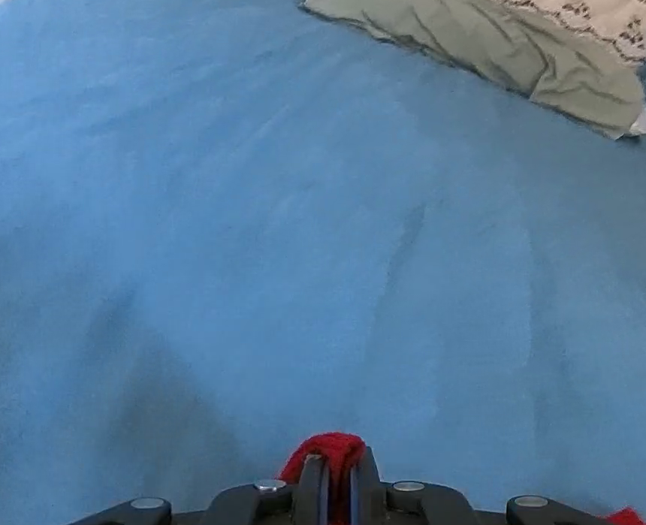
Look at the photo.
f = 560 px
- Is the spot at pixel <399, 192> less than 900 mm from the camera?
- Yes
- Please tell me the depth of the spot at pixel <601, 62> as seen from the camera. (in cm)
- 88.6 cm
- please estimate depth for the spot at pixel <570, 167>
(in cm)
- 64.3 cm
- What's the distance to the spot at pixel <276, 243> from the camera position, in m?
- 0.335 m
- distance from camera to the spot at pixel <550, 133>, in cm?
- 74.8 cm
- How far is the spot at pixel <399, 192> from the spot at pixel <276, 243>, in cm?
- 14.1 cm
